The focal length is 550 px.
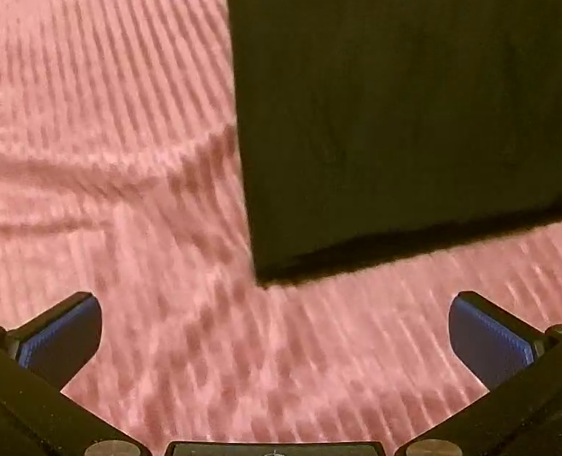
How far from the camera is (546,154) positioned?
34.1 centimetres

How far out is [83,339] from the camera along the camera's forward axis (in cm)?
12.9

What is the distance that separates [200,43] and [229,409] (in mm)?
299

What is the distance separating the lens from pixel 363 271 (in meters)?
0.352

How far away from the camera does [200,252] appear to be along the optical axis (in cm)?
36.3

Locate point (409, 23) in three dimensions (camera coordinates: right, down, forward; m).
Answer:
(0.099, -0.154, 0.388)

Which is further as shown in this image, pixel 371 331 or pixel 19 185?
pixel 19 185

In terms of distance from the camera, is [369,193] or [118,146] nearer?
[369,193]

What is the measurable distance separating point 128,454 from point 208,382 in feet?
0.883

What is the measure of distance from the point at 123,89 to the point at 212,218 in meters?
0.147

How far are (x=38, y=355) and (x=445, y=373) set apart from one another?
0.874 ft

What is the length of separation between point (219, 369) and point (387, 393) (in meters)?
0.103

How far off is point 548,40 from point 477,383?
0.853 feet

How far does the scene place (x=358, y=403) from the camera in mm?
314

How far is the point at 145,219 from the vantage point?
14.67 inches

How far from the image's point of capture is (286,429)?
31.2 cm

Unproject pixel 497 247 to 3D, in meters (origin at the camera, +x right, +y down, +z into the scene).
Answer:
(0.147, 0.016, 0.351)

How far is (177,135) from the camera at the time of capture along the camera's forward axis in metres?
0.404

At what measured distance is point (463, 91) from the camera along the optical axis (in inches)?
14.26

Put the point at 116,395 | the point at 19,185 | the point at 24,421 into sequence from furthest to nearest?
the point at 19,185 > the point at 116,395 > the point at 24,421

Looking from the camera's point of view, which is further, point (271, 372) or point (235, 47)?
point (235, 47)

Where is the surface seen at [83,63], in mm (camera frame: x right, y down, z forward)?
(-176, -143, 445)

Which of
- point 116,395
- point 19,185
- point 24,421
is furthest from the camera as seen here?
point 19,185
